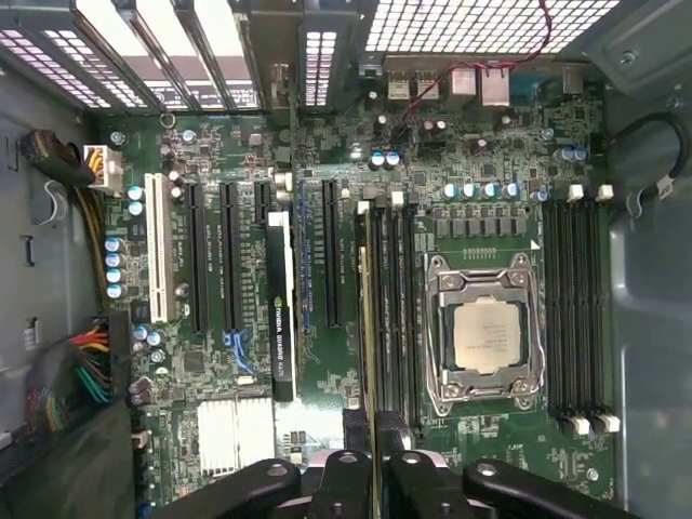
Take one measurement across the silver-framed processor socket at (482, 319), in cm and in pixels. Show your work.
Real size ≈ 8.4 cm
Endpoints: (479, 268), (487, 399)
Size in the image = √((487 − 479)² + (399 − 268)²) = 131 px
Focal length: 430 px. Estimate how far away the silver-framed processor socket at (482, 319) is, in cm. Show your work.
Distance from the camera = focal length × real size ÷ size in the image = 430 × 8.4 ÷ 131 = 27.6 cm
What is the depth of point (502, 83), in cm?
24.6
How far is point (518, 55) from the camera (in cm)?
24.1
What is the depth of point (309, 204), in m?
0.266
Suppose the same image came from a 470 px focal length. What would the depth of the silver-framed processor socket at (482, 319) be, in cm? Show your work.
Distance from the camera = focal length × real size ÷ size in the image = 470 × 8.4 ÷ 131 = 30.1 cm
